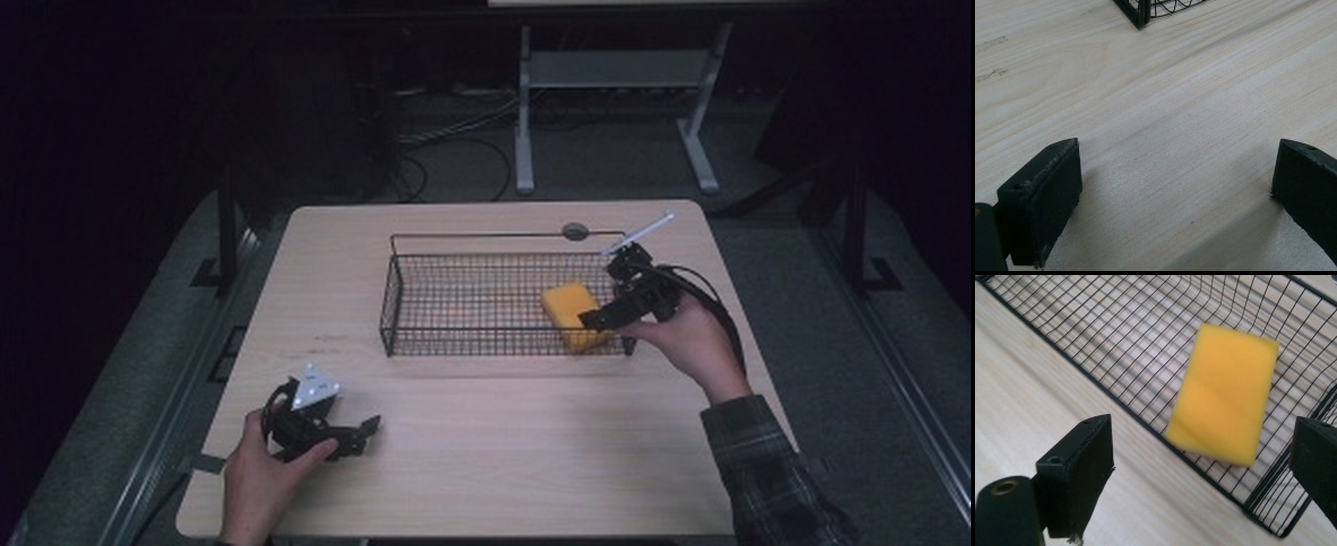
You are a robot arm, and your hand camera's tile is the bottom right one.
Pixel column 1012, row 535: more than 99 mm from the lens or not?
no

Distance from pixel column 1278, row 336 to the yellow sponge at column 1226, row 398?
109 mm

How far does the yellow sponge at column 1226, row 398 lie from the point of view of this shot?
174 mm

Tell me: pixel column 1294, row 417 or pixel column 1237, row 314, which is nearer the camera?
pixel column 1294, row 417

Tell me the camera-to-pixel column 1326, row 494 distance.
72 mm

